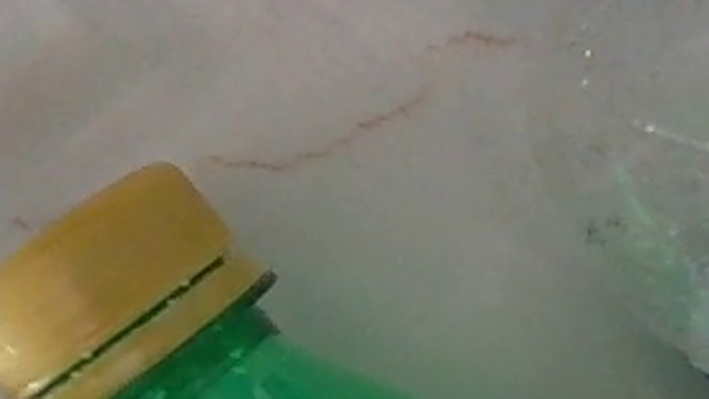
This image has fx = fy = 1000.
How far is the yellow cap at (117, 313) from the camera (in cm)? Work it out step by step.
Actual size ≈ 1.6 cm
Edge pixels: (52, 229), (155, 362)
Apparent size = √((155 − 52)² + (362 − 229)²) = 168 px
Depth = focal length × actual size / apparent size = 1000 × 1.6 / 168 = 9.5 cm
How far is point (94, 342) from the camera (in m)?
0.091
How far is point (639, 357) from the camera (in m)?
0.138
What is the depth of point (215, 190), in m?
0.137
